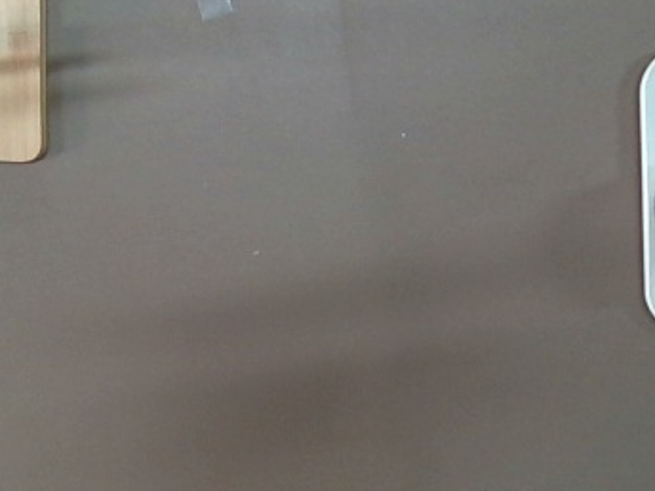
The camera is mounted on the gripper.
Q1. Find the depth of the spot at pixel (296, 63). Round it. Say it as you would aloud.
A1. twenty-two inches

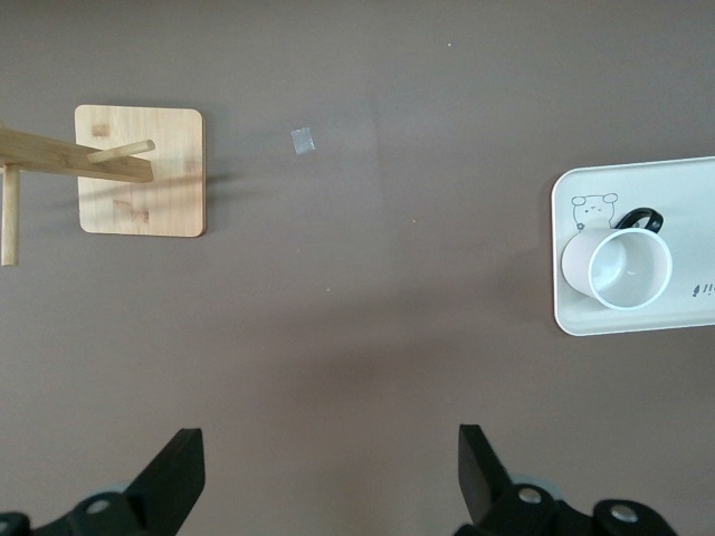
Q2. Find the depth of the tray near (670, 184). Round it. Say it as you would aloud.
A2. twenty-two inches

